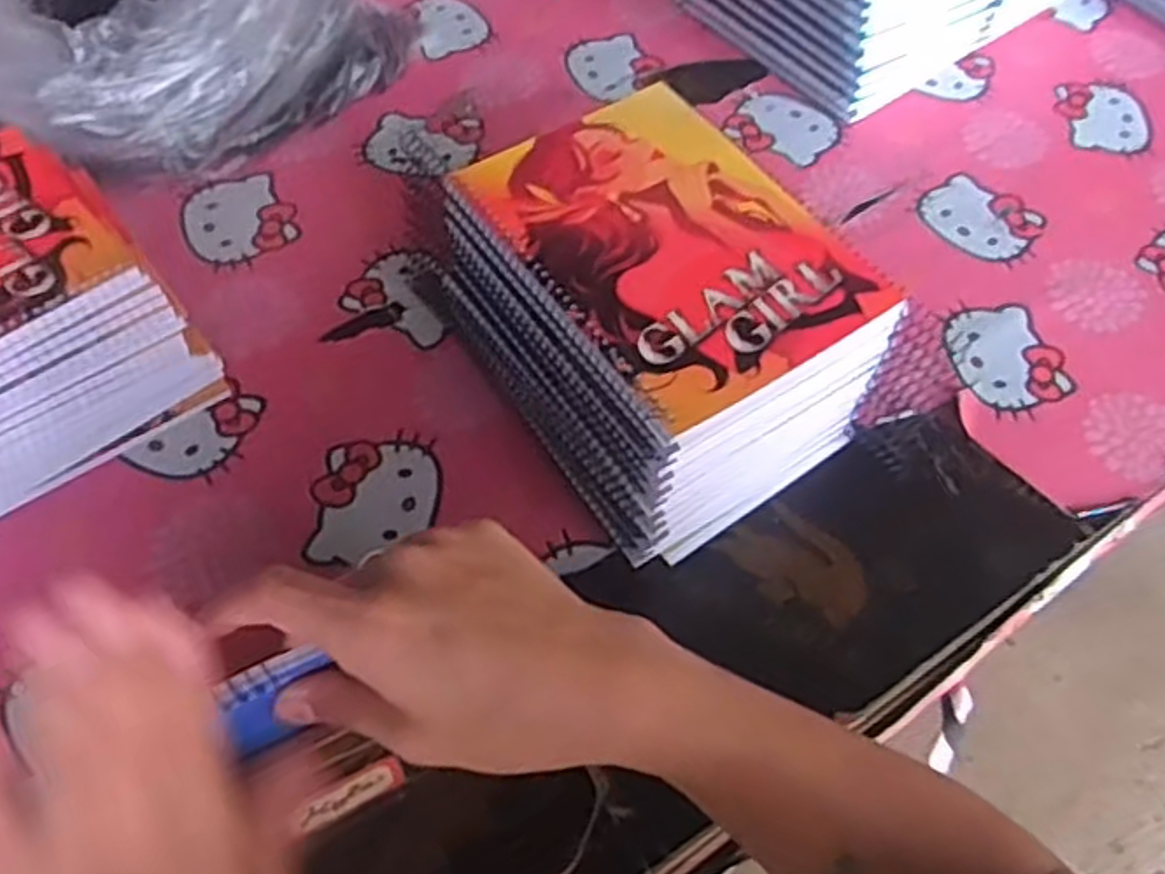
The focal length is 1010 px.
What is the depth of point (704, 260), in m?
0.513
